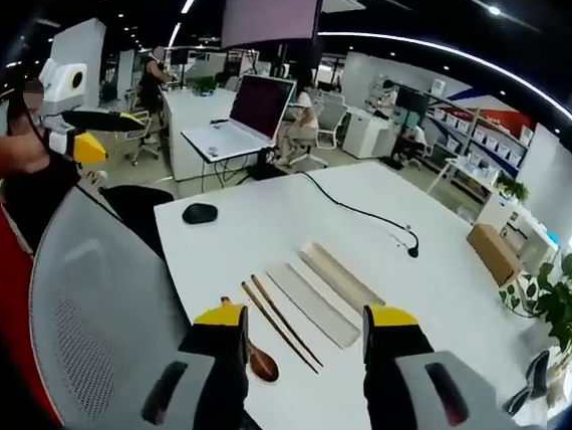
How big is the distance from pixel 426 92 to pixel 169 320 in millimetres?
6798

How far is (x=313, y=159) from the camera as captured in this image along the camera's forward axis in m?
2.83

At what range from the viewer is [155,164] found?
2.38 metres

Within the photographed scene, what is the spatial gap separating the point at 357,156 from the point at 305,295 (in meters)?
3.86

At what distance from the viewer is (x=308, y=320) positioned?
37.4 centimetres

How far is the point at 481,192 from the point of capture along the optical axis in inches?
129.55

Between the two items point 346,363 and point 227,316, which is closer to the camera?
point 227,316

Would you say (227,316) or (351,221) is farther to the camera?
(351,221)

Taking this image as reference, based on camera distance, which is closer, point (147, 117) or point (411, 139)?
point (147, 117)

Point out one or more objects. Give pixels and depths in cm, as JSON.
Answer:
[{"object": "white table", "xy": [451, 309], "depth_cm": 40.5}]

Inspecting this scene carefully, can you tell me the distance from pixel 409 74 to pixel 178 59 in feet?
20.07

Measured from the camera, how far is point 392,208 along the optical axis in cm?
77.9

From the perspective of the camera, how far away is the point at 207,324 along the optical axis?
0.08 m

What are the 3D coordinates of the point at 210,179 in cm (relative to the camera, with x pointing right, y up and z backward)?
(-86.7, 40.3, -229.3)

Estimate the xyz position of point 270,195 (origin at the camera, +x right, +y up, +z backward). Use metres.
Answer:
(-0.052, 0.065, -0.708)

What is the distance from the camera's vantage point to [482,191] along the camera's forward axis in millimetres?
3314

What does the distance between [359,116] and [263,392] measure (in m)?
4.05

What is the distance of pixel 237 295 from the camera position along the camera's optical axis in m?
0.40
